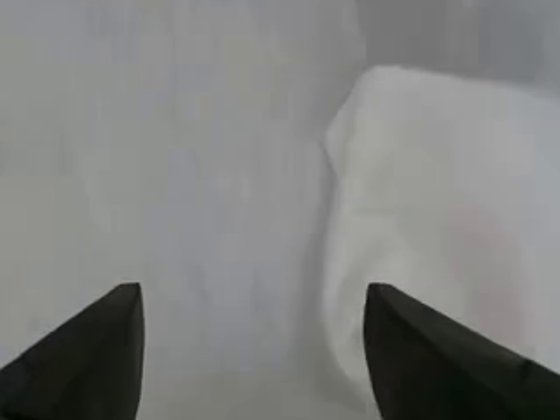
Question: Give me the range from the camera to the spot at pixel (x=435, y=83). Reply in plain English.
Answer: 27.6 centimeters, roughly.

Question: How far away does the spot at pixel (x=507, y=4) sit from the point where this was shot? Reply in plain English.
Answer: Estimated at 28.2 centimeters.

Question: Find the real distance, not the image one, between the spot at pixel (x=479, y=106) and the spot at pixel (x=523, y=279). Reply in plain English.
Answer: My estimate is 7.9 centimeters.

Question: camera to the spot at pixel (x=479, y=106) distance pls
Reply in plain English.
Answer: I'd say 27.0 centimeters.

Question: Depth estimate for the spot at pixel (x=495, y=96), please. Reply in plain English.
Answer: Estimated at 26.9 centimeters.

Question: The spot at pixel (x=507, y=4) and the spot at pixel (x=204, y=237): distance? Reply in plain English.
Answer: Roughly 18.0 centimeters.

